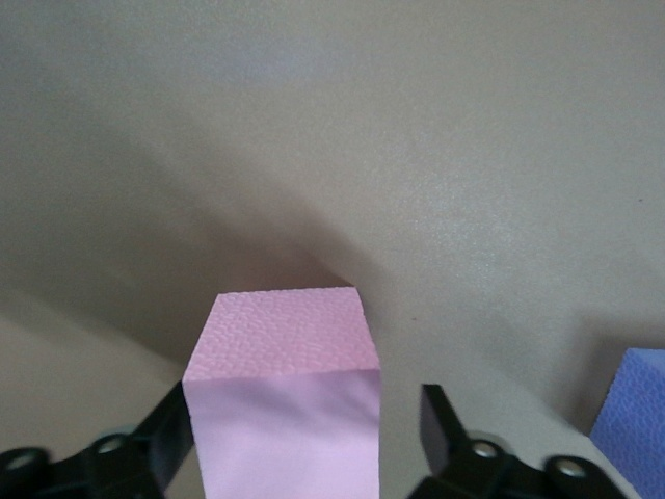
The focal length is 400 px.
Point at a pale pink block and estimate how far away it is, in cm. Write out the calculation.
Position in the image: (283, 378)
Edge pixels: (185, 393), (379, 393)
Size in the image = 379 - 185 = 194 px
Physical size ~ 5.4 cm
Distance = focal length * physical size / size in the image = 400 * 5.4 / 194 = 11.1 cm
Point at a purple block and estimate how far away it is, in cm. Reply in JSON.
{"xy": [629, 428], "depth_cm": 19.2}
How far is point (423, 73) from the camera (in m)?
0.149
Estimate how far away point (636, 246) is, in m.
0.181
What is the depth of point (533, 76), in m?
0.153
